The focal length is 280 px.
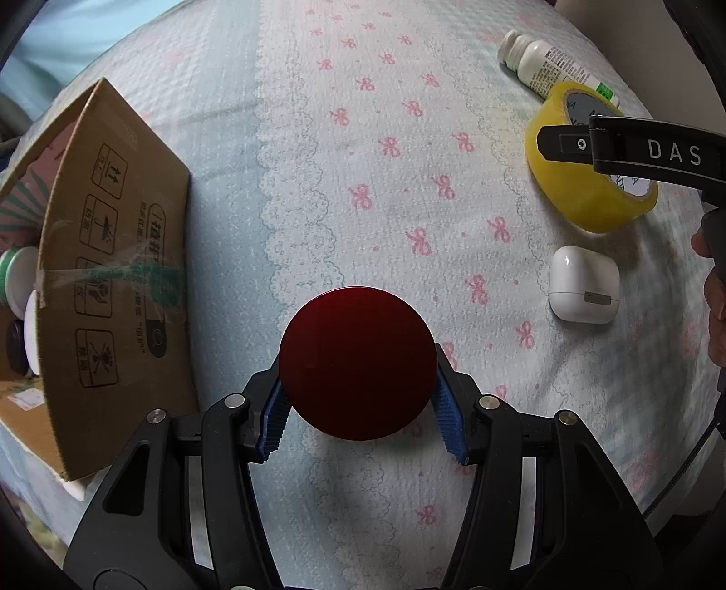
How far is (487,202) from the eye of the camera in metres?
0.146

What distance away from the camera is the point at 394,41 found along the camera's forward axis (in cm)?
17.4

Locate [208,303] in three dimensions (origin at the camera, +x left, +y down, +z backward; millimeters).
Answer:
(87, 15, -140)

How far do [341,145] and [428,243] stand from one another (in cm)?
7.8

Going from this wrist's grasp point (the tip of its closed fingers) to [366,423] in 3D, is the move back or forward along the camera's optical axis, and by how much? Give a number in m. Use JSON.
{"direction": "back", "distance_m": 0.047}

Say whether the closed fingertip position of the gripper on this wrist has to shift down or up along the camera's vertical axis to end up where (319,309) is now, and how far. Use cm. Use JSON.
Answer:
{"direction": "up", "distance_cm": 2.5}

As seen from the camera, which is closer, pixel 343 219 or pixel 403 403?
pixel 403 403

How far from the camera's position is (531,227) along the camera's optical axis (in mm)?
142

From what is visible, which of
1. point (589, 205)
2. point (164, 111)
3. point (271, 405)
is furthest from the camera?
point (164, 111)

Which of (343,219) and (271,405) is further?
(343,219)

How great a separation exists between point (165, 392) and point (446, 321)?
14.7 centimetres

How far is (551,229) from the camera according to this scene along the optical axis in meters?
0.142

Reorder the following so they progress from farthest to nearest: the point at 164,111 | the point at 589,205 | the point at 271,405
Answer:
the point at 164,111, the point at 589,205, the point at 271,405

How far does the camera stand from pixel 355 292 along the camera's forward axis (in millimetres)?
88

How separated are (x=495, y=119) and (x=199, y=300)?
0.737 feet

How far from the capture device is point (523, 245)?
0.141m

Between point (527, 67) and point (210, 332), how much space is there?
0.953 ft

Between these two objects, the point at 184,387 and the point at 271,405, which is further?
the point at 184,387

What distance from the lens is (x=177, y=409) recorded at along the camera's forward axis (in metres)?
0.109

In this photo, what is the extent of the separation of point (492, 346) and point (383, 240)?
8.0 cm

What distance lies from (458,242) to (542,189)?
75 mm

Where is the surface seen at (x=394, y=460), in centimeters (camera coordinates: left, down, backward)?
(-1.6, 9.4, -12.0)

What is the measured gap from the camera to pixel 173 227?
135mm

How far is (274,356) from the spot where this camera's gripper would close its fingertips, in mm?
46

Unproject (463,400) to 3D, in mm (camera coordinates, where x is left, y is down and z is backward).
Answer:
(-31, 39, -78)

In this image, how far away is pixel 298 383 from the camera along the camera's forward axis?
85 mm

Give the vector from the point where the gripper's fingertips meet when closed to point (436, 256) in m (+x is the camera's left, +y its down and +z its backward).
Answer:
(-0.038, -0.046, -0.011)
